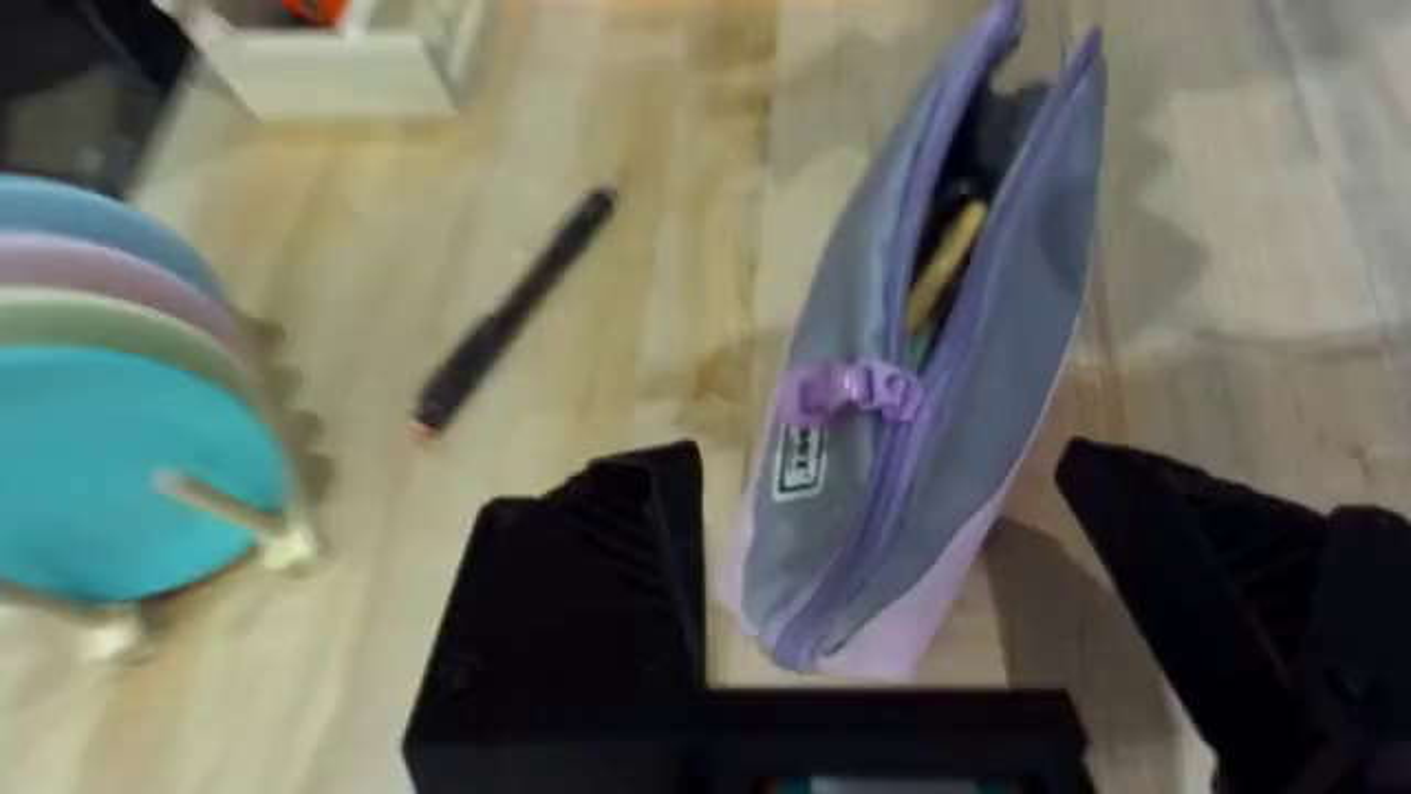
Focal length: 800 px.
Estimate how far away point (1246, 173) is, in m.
0.329
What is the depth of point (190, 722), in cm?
28.5
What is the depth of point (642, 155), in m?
0.371
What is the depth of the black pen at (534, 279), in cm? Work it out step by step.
Physical span ≈ 13.2 cm
Edge pixels: (417, 428), (607, 188)
Span in pixels = √((607 - 417)² + (428 - 188)²) = 306 px
Distance from the camera = focal length · physical span / span in pixels = 800 · 13.2 / 306 = 34.5 cm
